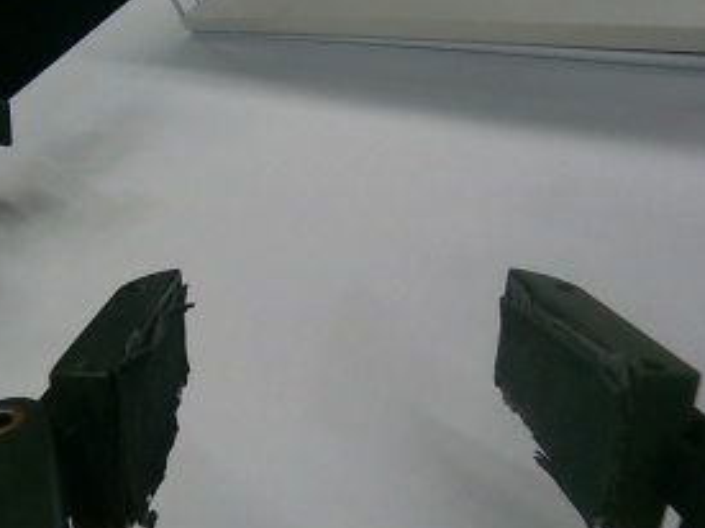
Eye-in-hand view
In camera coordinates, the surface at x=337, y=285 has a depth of 20.0 centimeters.
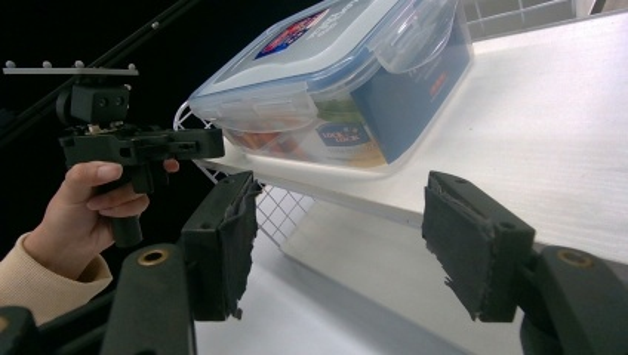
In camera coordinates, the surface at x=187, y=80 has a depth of 114.4 centimeters.
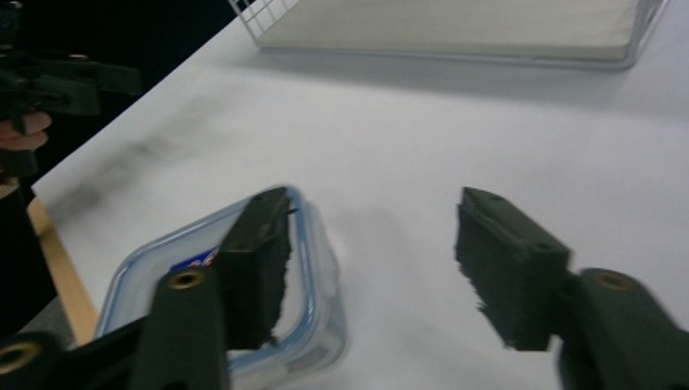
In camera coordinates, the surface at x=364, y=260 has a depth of 20.4 centimeters.
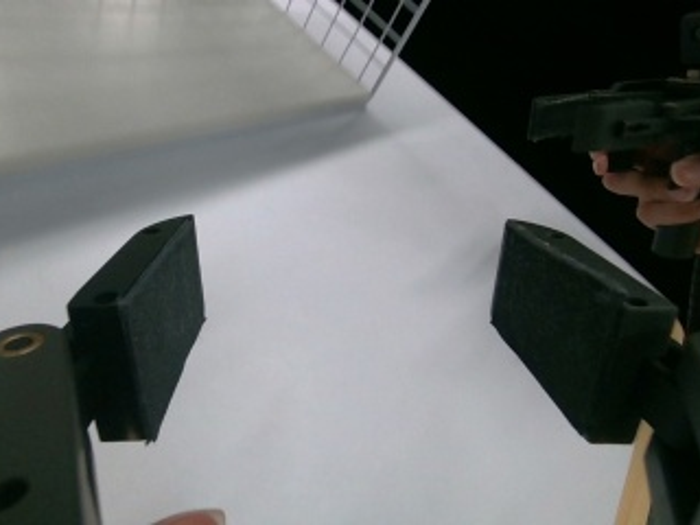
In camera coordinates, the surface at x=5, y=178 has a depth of 20.6 centimeters.
